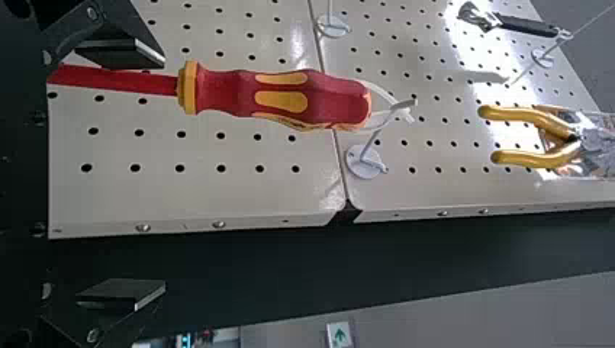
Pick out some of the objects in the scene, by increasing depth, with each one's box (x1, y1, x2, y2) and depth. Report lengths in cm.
- red yellow screwdriver: [48, 61, 371, 130]; 15.8 cm
- white perforated pegboard: [49, 0, 345, 238]; 21.9 cm
- yellow handled pliers: [479, 106, 583, 170]; 26.4 cm
- white metal hook: [345, 81, 416, 180]; 27.5 cm
- white perforated pegboard: [319, 0, 615, 222]; 30.2 cm
- white metal hook: [316, 0, 351, 38]; 34.3 cm

